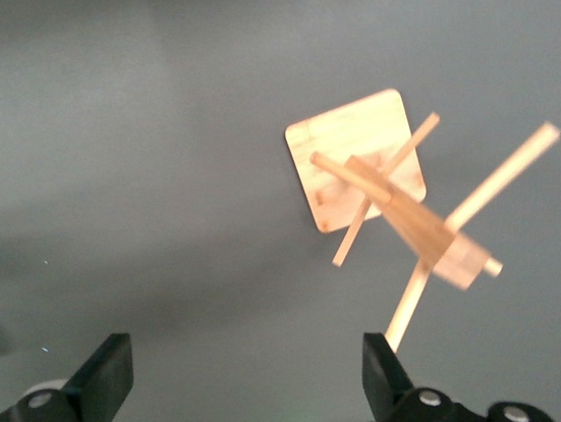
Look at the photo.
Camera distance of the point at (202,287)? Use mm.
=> ~607 mm
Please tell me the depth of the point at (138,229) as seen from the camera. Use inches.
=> ~22.8 in
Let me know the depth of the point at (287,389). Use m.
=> ~0.661 m
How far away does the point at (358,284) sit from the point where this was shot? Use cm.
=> ~61.2 cm
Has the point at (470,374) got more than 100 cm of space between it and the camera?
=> nope
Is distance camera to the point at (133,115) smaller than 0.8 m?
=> yep
